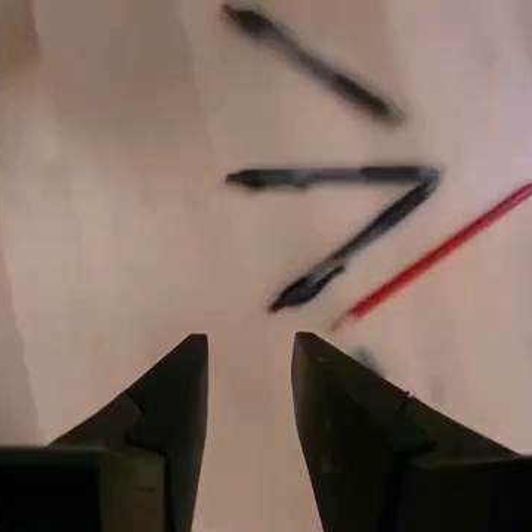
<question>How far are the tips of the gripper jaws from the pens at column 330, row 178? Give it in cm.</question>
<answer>~22.3 centimeters</answer>
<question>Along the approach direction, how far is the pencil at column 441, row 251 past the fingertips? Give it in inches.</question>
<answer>~7.7 inches</answer>
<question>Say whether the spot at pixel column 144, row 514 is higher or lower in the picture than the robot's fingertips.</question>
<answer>lower</answer>
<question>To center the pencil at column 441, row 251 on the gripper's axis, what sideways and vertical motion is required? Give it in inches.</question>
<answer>5.5 inches right / 1.5 inches down</answer>
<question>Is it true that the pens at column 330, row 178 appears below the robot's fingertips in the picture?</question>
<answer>no</answer>
